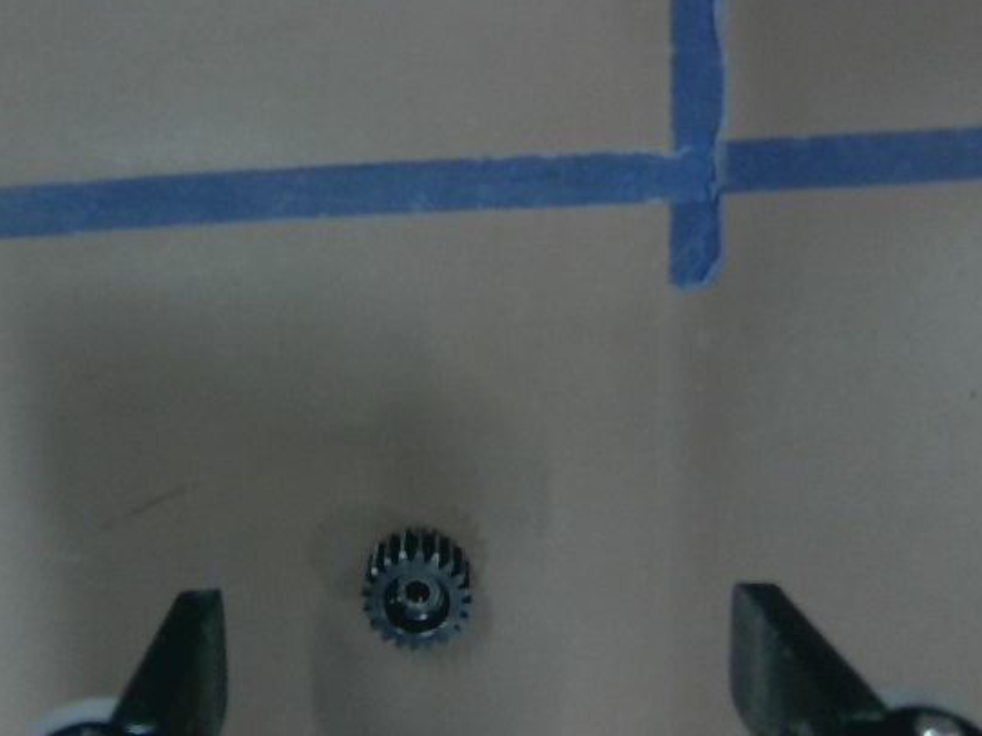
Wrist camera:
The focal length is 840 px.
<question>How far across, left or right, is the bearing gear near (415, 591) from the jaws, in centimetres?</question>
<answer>Probably 1.1 centimetres to the left.</answer>
